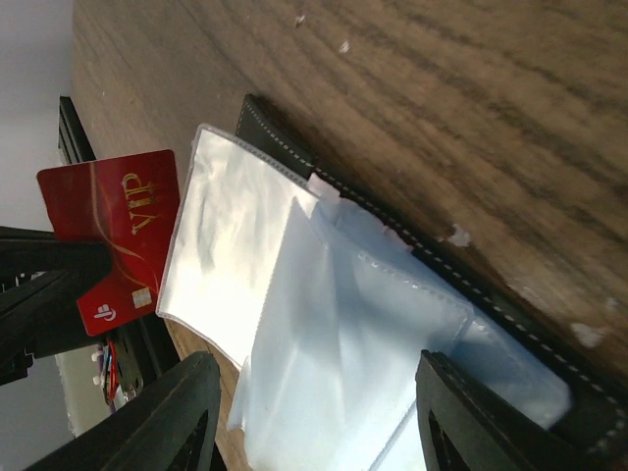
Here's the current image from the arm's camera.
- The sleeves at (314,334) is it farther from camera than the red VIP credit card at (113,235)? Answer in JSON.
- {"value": false}
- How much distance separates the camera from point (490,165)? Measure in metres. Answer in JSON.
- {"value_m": 0.088}
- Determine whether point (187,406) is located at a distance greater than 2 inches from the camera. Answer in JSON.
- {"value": true}
